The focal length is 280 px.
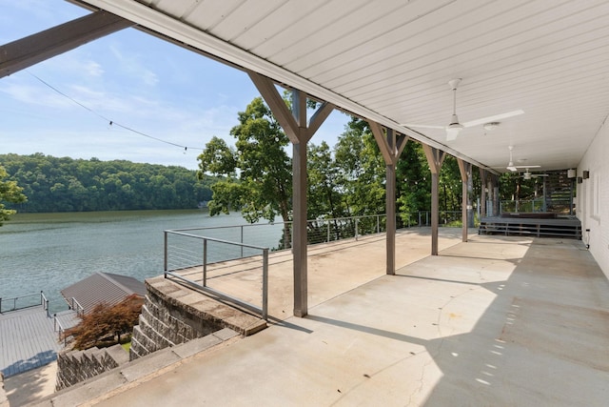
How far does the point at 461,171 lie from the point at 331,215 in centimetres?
1073

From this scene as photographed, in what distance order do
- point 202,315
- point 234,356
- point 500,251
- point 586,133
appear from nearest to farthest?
point 234,356, point 202,315, point 586,133, point 500,251

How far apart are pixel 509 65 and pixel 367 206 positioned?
588 inches

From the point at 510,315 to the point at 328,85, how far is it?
3.27m

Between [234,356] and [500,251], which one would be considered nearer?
[234,356]

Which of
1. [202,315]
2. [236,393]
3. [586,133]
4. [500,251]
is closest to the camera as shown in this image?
[236,393]

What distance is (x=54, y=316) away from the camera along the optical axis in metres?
13.4

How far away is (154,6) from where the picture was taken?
1.66 meters

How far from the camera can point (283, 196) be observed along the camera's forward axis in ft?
50.3

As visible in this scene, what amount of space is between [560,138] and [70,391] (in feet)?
27.2

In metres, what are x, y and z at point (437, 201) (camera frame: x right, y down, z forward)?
(3.11, -0.04, 6.65)

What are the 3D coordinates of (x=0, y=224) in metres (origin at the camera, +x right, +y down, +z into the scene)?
(-10.85, 0.75, 10.13)

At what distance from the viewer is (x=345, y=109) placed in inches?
151

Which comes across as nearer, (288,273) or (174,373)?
(174,373)

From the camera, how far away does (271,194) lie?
48.6ft

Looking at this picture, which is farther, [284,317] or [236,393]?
[284,317]

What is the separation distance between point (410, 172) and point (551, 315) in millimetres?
10583

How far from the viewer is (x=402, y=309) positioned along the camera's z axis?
3367 mm

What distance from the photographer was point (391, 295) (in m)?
3.82

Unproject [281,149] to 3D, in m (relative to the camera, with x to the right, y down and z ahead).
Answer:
(-1.23, -2.86, 14.95)

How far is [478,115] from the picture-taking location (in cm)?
411

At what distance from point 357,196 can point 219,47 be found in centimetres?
1594

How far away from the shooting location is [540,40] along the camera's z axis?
2.11 m
